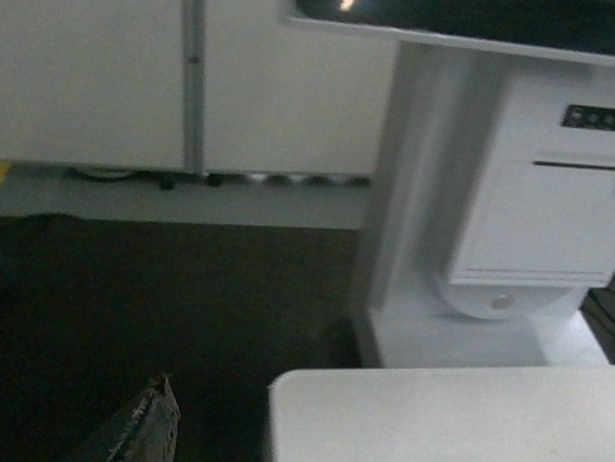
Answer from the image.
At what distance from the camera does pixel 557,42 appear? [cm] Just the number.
27.5
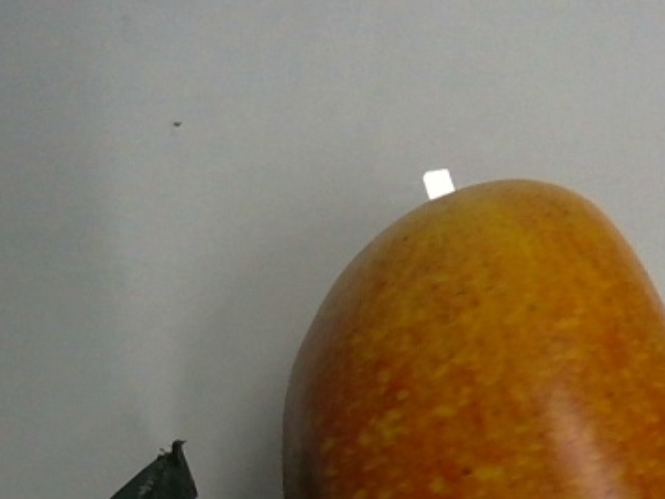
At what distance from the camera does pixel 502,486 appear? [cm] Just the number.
6.6
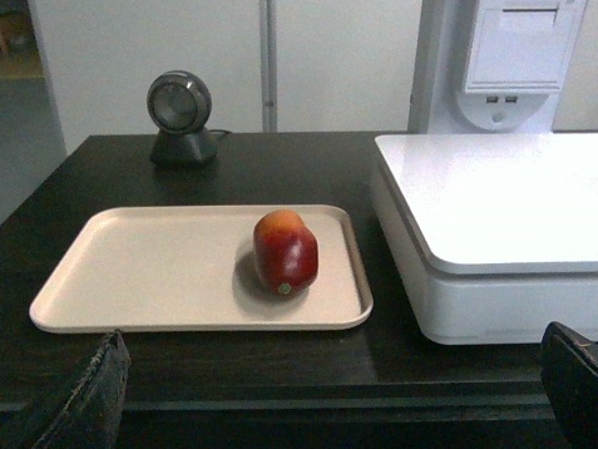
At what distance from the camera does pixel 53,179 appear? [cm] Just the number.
71.0
